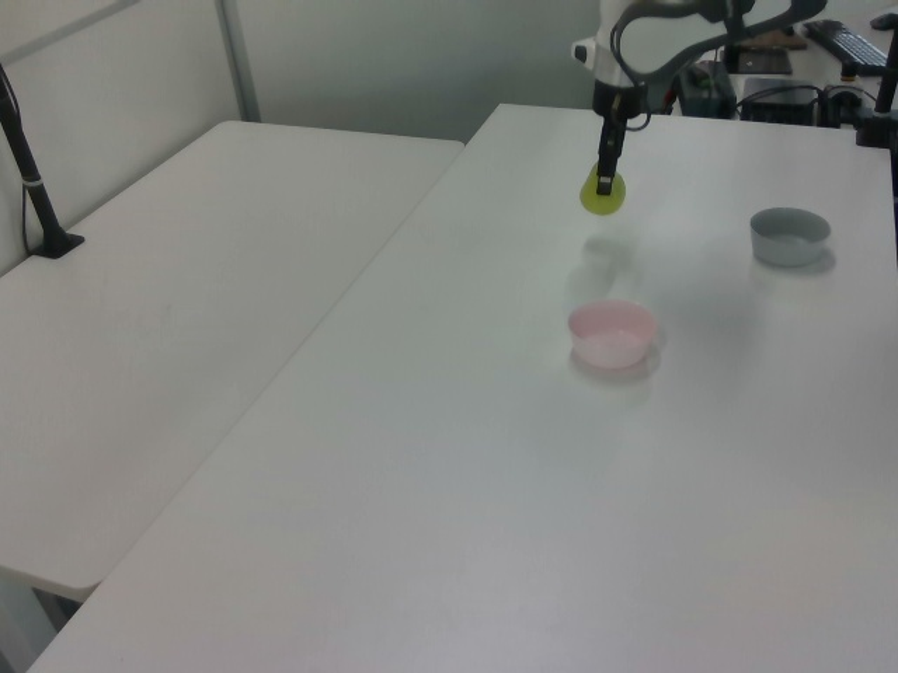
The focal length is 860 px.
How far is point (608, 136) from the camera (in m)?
1.256
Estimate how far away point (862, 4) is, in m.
0.936
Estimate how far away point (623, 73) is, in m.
1.188
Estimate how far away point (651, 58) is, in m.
1.047
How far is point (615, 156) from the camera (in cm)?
124.6
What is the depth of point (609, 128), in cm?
125.1
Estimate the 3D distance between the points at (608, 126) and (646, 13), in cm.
23.1
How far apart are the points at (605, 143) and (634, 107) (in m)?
0.066
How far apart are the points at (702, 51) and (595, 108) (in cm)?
25.1
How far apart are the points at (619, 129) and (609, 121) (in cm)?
1.9
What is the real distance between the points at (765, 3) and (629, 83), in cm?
26.4
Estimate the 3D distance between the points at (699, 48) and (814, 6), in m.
0.133
